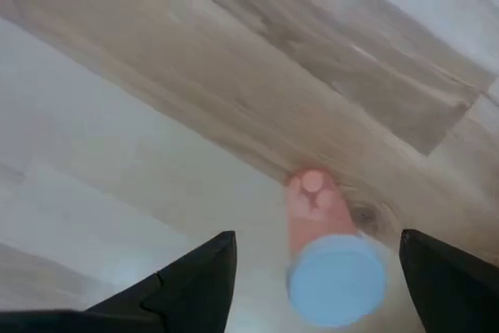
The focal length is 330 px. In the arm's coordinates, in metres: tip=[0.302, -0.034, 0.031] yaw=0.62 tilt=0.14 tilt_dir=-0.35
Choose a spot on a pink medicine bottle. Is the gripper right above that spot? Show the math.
Pink medicine bottle: pixel (328, 256)
Going straight down, the gripper lands at: (319, 246)
Error right in the picture ≈ -0.002 m
Error up in the picture ≈ 0.014 m (measured parallel to the ground, though from here the point appears below the landing spot)
Picture right, in the arm's axes = (cos(yaw), sin(yaw)) = (cos(0.62), sin(0.62)) = (0.814, 0.581)
Picture up, in the arm's axes = (-sin(yaw), cos(yaw)) = (-0.581, 0.814)
Move = error right * picture right + error up * picture up = -0.002 * (0.814, 0.581) + 0.014 * (-0.581, 0.814) = (-0.010, 0.010) m
Target = tip + move = (0.302, -0.034) + (-0.010, 0.010) = (0.292, -0.024) m
Length of the move = sqrt((-0.010)^2 + 0.010^2) = 0.014 m
Lined up (within 0.02 m)? 0.014 < 0.02, so yes
